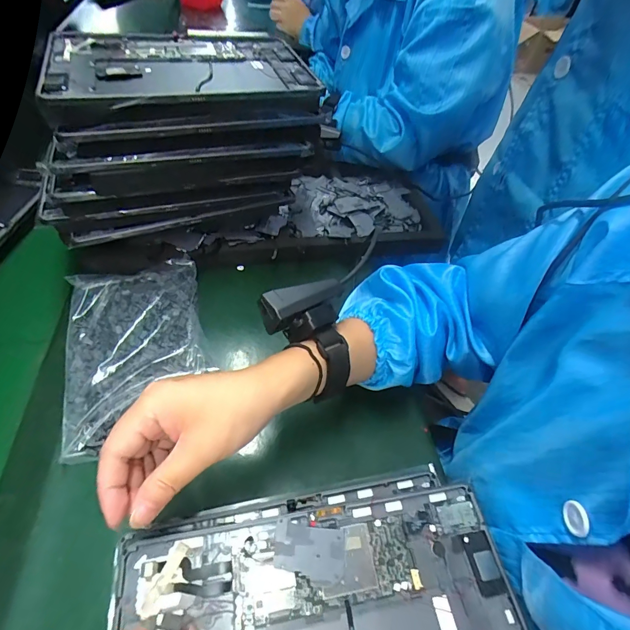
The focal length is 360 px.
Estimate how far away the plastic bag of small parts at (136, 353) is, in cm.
38.9
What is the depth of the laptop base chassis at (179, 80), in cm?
38.0
